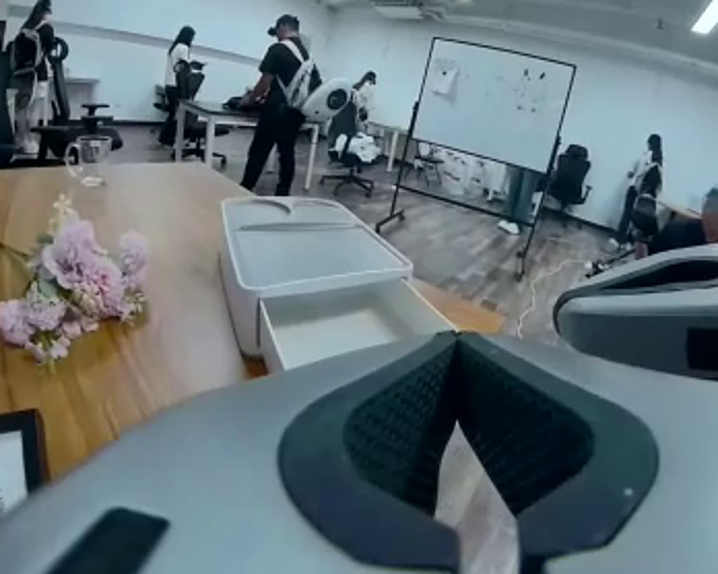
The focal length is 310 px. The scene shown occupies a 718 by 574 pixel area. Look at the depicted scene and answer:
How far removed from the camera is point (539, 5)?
2852 mm

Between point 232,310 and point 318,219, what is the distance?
7.25 inches

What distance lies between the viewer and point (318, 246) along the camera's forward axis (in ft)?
1.32

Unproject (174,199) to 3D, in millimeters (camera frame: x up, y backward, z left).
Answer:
(169, -668, 419)

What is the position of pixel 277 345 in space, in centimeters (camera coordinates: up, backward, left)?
(-4.8, -26.8, 6.6)

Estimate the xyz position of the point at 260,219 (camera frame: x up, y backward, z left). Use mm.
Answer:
(88, -440, 139)

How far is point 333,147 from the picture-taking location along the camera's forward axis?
341.5cm

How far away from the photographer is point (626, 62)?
2.61 m

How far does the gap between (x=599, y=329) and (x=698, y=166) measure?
5.34 meters

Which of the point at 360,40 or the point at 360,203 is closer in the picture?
the point at 360,203

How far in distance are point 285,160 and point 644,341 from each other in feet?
9.95

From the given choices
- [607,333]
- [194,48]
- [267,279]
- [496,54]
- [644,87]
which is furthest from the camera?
[194,48]

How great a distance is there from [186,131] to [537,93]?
3.61m

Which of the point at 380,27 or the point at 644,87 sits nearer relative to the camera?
the point at 644,87

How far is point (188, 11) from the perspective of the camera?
3652 mm

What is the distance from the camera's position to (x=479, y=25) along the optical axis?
12.170 ft

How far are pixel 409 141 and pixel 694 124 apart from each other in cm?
430.3

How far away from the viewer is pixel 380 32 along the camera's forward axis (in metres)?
4.71

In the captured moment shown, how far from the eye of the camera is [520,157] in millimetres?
2050

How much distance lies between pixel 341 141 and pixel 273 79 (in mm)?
1203

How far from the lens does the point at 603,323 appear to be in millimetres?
97

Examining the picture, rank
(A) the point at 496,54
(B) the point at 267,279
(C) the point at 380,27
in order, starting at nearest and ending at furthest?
(B) the point at 267,279 → (A) the point at 496,54 → (C) the point at 380,27

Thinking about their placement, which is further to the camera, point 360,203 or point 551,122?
point 360,203
